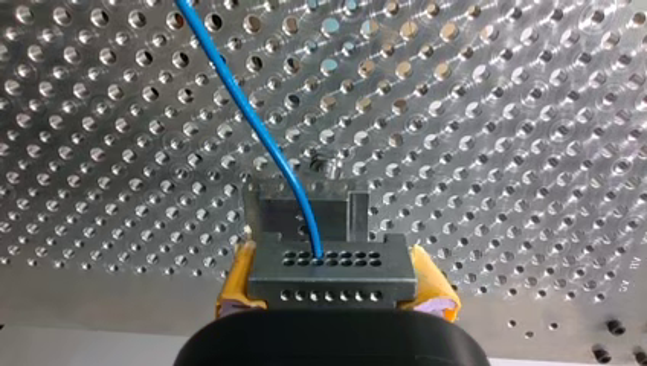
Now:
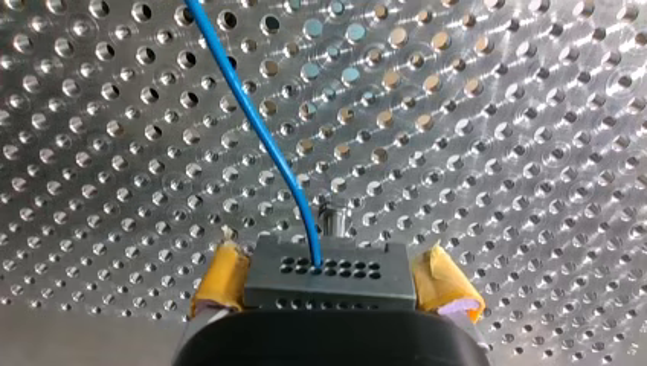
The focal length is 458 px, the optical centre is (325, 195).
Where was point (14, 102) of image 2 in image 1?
[23, 73]
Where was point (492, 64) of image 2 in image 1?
[465, 8]
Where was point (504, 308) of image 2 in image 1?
[494, 250]
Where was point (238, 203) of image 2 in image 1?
[235, 160]
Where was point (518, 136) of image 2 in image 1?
[495, 78]
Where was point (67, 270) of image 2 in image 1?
[85, 231]
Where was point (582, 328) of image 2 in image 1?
[572, 267]
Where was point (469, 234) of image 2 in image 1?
[455, 178]
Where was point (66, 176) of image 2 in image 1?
[75, 140]
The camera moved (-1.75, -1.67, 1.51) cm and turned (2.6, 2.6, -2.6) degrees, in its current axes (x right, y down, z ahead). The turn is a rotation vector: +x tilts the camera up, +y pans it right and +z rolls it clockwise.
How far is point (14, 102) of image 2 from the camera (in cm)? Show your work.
In image 1: (23, 73)
Lens distortion: small
With the camera's turn undone = (23, 73) rotated by (-2.6, -2.6, 2.6) degrees = (2, 77)
Disparity in y = 77 - 102 = -25 px
Pixels from centre = 77 - 195 = -118 px
Depth = (focal length * move down - pixels from centre * move ahead) / disparity = (458 * (-1.67) - (-118) * 1.51) / (-25) = (-764.86 - (-178.18)) / (-25) = -586.68 / (-25) = 23.5 cm
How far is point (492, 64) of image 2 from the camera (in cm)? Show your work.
In image 1: (465, 8)
Lens distortion: small
With the camera's turn undone = (465, 8) rotated by (-2.6, -2.6, 2.6) degrees = (448, 40)
Disparity in x = 448 - 492 = -44 px
Pixels from centre = 448 - 325 = 123 px
Depth = (focal length * move right - pixels from centre * move ahead) / disparity = (458 * (-1.75) - 123 * 1.51) / (-44) = (-801.5 - 185.73) / (-44) = -987.23 / (-44) = 22.4 cm
